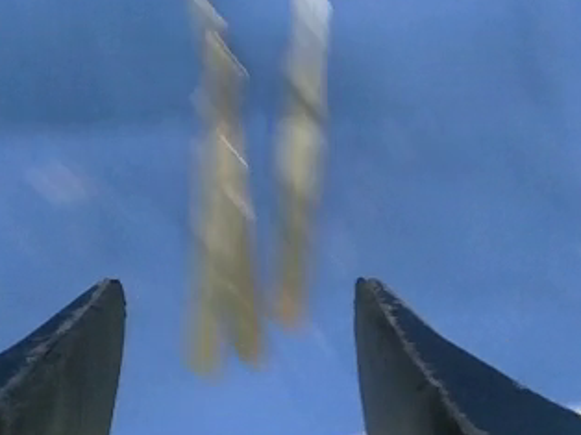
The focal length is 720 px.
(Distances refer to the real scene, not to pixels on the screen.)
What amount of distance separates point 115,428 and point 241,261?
0.086 metres

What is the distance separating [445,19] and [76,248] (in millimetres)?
135

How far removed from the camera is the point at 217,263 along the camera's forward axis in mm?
242

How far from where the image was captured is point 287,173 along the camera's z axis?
22.8cm

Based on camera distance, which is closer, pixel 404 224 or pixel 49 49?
pixel 49 49

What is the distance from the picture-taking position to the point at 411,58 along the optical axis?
0.701ft

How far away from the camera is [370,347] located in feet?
0.403

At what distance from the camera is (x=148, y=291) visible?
24.4cm

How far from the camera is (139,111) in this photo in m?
0.211

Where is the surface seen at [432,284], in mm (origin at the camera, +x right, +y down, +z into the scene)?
(50, 23, 259)

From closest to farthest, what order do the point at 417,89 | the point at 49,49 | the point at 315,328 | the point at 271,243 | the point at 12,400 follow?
the point at 12,400 < the point at 49,49 < the point at 417,89 < the point at 271,243 < the point at 315,328

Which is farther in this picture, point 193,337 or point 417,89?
point 193,337

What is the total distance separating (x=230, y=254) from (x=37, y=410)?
0.496ft

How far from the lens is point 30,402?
0.088m

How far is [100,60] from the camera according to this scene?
0.201 meters

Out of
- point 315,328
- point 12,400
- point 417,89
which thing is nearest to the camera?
point 12,400

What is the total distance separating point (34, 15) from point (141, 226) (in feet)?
0.240

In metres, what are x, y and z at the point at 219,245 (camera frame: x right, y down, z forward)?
(-0.023, 0.009, 0.238)

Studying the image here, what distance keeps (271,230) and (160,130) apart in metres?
0.050

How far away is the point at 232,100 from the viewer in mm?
213

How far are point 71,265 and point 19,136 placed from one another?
48mm

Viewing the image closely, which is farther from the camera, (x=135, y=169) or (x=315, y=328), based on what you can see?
(x=315, y=328)

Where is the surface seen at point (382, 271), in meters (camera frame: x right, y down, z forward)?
(0.032, 0.018, 0.253)
